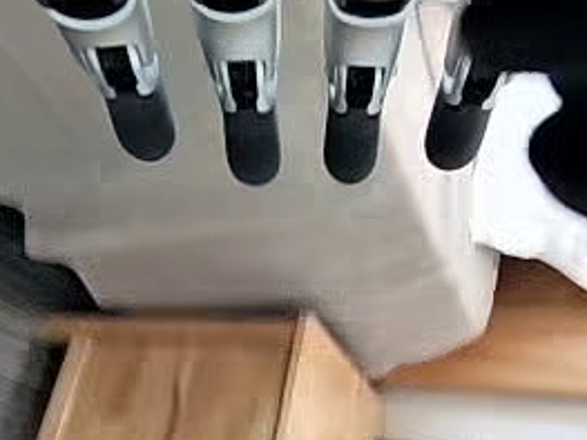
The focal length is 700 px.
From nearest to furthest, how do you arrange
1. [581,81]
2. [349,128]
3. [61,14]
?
1. [581,81]
2. [61,14]
3. [349,128]

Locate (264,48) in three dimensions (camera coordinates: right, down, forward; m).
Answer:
(-0.006, -0.034, 0.146)

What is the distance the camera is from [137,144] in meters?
0.171

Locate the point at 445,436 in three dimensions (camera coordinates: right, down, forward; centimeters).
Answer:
(21.7, 30.9, 96.9)

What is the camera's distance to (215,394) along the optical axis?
0.749 m

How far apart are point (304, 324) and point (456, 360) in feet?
0.994

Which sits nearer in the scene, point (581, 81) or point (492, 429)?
point (581, 81)

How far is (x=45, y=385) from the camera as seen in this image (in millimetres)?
919

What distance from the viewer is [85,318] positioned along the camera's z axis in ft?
2.876

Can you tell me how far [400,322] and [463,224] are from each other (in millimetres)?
149

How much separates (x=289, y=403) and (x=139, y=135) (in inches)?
23.78

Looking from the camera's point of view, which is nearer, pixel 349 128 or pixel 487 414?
pixel 349 128

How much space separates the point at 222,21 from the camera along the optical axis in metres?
0.132

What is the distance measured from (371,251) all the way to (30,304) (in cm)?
47.5

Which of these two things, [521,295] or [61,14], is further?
[521,295]

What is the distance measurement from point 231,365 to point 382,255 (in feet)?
0.698

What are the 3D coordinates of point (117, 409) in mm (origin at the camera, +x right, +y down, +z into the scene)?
(-202, 218, 784)

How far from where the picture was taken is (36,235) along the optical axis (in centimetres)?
70.4

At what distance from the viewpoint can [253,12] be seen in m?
0.131

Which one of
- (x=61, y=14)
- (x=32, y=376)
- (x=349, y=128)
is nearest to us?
(x=61, y=14)

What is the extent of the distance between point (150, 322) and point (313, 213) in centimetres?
29.5

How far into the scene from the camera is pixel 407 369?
990 mm

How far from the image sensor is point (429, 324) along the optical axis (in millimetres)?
832
